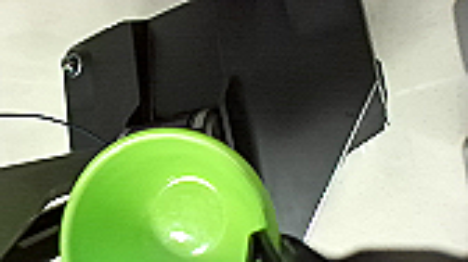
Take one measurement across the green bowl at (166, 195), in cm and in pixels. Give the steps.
True span: about 12.5 cm
Edges: (71, 195), (268, 195)
Apparent span = 268 - 71 = 197 px
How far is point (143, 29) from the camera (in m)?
0.556
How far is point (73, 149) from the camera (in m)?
0.590
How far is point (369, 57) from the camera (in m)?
0.357
